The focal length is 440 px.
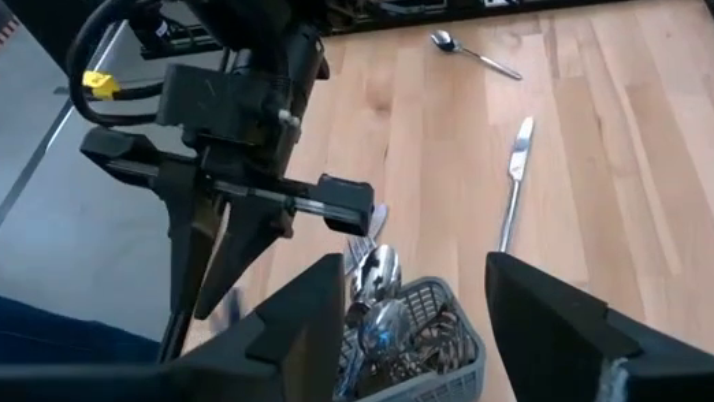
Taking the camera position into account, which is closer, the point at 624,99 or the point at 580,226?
the point at 580,226

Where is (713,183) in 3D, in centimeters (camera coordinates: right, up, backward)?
(41.1, 1.9, -49.3)

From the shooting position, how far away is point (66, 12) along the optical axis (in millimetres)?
2389

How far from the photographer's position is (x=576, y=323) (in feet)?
0.23

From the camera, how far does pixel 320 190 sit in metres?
0.28

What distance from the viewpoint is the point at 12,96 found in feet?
8.92

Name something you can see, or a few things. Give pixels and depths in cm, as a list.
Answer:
- knife [513, 177]: 56.2 cm
- spoon [465, 49]: 71.6 cm

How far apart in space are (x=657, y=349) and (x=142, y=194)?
212.2cm

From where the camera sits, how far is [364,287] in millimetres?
364

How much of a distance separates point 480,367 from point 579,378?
0.25 m

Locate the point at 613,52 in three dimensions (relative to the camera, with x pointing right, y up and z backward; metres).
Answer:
(0.380, 0.220, -0.642)

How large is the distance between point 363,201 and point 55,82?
3.08 metres

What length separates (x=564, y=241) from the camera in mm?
500

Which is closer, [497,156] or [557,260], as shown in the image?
[557,260]

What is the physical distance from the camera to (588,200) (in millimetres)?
521

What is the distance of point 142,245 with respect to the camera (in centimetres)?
178.6

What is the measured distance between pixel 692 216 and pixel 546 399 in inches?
20.81

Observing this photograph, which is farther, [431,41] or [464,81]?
[431,41]
